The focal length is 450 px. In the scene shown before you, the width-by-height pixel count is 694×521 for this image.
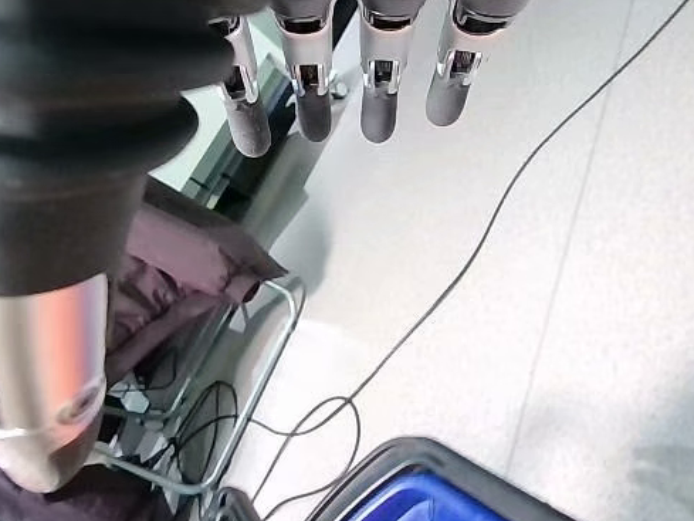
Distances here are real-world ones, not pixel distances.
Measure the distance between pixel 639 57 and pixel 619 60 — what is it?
0.030 m

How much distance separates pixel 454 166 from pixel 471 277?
293 millimetres

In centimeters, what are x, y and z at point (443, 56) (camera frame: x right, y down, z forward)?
(3.1, -6.6, 14.3)

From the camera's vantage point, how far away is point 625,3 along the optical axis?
844 millimetres

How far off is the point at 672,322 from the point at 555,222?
0.776 ft

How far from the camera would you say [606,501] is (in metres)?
0.541

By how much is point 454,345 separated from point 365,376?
0.206m

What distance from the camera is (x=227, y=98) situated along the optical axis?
14.4 cm

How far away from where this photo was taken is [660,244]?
2.053 ft

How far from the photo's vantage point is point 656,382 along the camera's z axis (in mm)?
559

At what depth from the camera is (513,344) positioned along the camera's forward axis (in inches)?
27.88

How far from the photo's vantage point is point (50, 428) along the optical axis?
0.073 m

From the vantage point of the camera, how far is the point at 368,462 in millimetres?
297

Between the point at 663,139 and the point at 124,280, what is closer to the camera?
the point at 663,139

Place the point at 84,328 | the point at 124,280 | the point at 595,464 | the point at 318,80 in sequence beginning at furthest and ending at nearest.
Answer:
the point at 124,280 → the point at 595,464 → the point at 318,80 → the point at 84,328

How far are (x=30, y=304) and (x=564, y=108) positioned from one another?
94.0 centimetres

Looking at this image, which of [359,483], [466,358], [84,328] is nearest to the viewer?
[84,328]

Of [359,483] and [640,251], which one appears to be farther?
[640,251]

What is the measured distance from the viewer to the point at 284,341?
1.153 m

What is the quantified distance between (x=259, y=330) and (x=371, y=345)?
17.85 inches

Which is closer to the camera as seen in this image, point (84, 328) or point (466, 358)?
point (84, 328)

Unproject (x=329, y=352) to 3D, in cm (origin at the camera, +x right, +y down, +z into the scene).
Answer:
(-4.0, 20.6, 100.6)

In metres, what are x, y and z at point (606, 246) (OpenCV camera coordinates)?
(0.388, -0.022, 0.674)
